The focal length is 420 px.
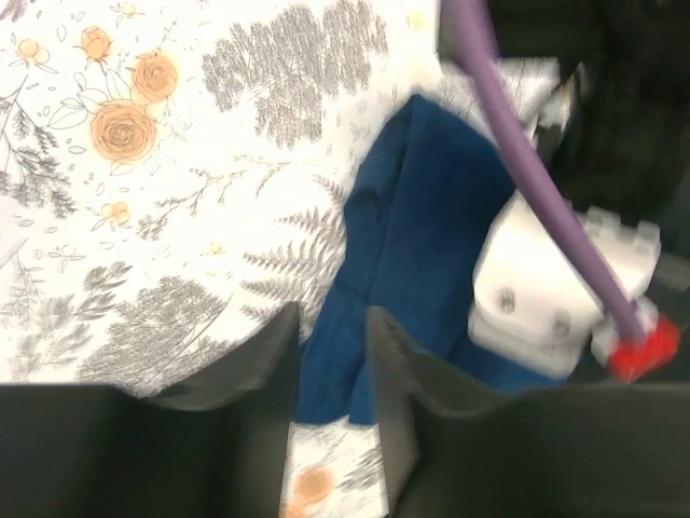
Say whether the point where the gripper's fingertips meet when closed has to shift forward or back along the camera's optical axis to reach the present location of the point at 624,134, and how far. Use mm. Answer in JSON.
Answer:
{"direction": "forward", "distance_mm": 20}

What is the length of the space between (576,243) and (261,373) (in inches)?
3.19

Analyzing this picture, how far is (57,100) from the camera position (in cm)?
25.8

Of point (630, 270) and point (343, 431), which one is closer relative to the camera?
point (630, 270)

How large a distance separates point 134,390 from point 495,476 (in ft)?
0.982

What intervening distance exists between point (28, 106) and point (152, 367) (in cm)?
18.1

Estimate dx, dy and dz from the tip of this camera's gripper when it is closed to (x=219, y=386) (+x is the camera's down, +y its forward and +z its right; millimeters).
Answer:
(5, -73, -20)

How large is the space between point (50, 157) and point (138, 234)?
0.229 ft

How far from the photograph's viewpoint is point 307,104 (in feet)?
0.947

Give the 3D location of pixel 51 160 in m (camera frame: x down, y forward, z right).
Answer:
(-0.064, 0.261, -0.178)

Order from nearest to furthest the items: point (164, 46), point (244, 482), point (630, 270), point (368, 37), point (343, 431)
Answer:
point (244, 482) → point (630, 270) → point (164, 46) → point (368, 37) → point (343, 431)

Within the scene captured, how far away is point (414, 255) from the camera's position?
0.306 metres

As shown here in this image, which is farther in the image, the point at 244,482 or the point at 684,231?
the point at 684,231

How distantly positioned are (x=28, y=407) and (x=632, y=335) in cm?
14.9

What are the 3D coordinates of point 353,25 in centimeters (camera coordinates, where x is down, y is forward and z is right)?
(-16.3, 28.9, 1.1)

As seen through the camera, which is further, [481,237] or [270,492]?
[481,237]

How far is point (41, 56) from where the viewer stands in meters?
0.254

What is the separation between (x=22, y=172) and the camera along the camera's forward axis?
25.8cm

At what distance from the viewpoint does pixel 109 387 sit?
34 millimetres

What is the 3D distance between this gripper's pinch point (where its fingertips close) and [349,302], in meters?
0.155

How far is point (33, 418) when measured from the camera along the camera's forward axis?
32 mm

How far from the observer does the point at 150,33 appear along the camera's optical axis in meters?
0.264

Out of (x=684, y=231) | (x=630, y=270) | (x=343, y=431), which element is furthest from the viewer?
(x=343, y=431)

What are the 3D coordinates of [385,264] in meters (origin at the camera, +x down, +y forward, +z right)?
(0.001, 0.303, 0.035)

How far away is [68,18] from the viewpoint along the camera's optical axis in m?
0.255

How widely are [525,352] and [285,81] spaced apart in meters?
0.226

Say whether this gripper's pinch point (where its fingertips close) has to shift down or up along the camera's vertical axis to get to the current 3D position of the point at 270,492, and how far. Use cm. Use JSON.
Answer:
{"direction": "down", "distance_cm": 2.6}
